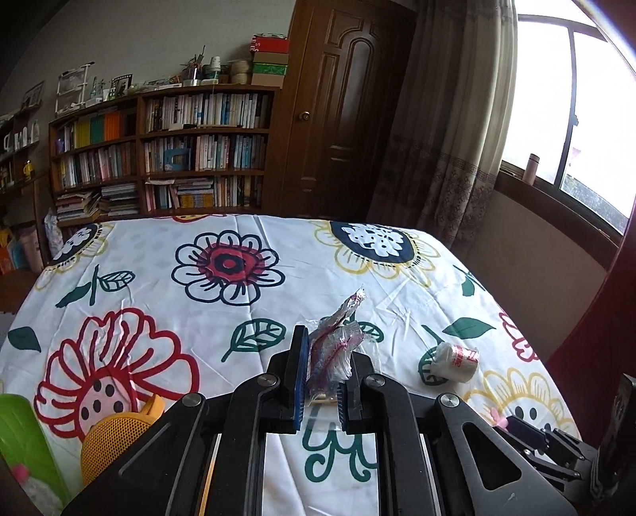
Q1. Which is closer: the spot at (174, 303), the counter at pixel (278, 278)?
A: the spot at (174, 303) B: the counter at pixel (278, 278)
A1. A

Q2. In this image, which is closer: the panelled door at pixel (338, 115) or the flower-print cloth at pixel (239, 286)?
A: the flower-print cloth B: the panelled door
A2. A

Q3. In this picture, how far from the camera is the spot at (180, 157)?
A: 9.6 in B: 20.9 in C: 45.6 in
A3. C

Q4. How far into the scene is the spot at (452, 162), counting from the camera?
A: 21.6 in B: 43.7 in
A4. B

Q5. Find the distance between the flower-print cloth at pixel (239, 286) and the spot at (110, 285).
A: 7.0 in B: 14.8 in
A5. A

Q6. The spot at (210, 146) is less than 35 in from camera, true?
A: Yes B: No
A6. B

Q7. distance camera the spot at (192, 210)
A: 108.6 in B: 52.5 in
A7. B

